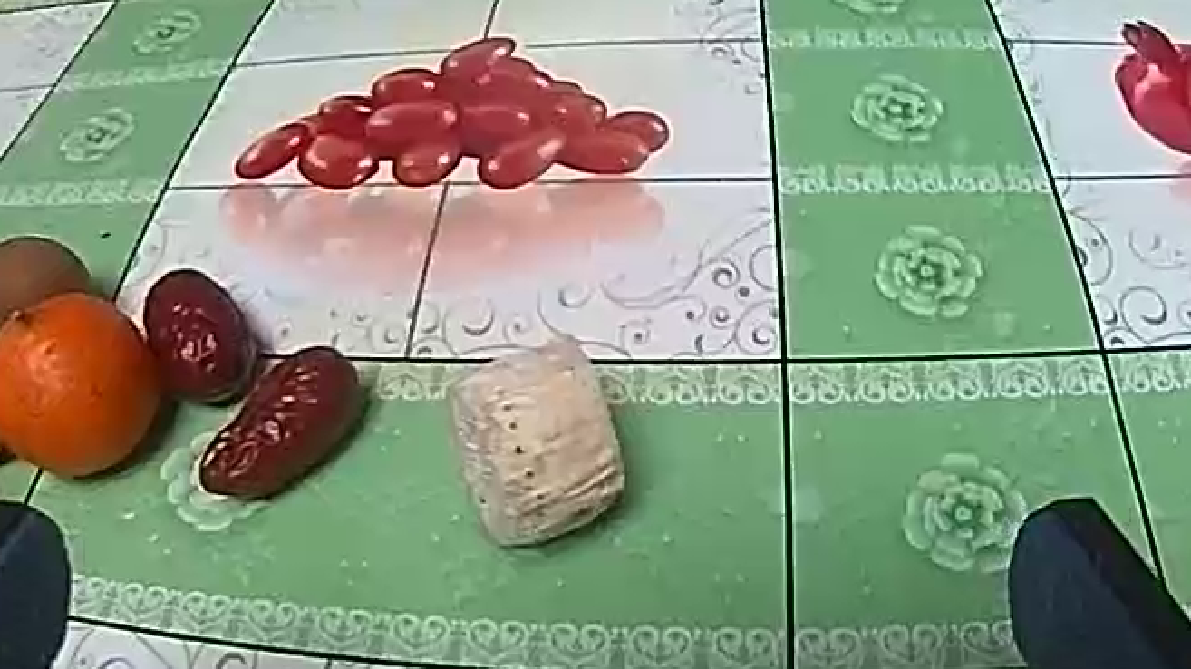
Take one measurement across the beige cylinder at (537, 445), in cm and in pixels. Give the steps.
Actual size: about 2.8 cm
Edge pixels: (502, 353), (571, 534)
Apparent size = sqrt((571 - 502)^2 + (534 - 353)^2) = 194 px
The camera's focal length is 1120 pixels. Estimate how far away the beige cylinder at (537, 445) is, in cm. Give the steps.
Distance = focal length * actual size / apparent size = 1120 * 2.8 / 194 = 16.2 cm
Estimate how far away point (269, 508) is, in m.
0.179
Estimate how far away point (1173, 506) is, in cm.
15.1
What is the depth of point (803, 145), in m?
0.228
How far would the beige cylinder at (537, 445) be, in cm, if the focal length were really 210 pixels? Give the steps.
Distance = focal length * actual size / apparent size = 210 * 2.8 / 194 = 3.0 cm
